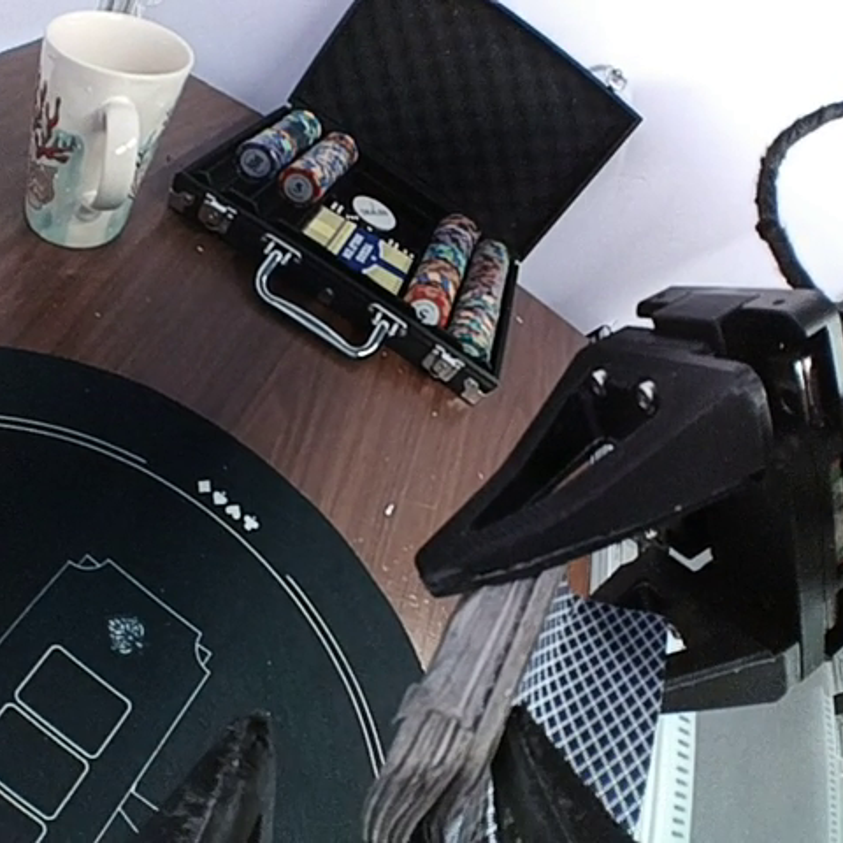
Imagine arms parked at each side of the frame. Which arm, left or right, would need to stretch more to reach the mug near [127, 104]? Right
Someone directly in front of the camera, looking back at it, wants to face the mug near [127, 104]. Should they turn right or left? Right
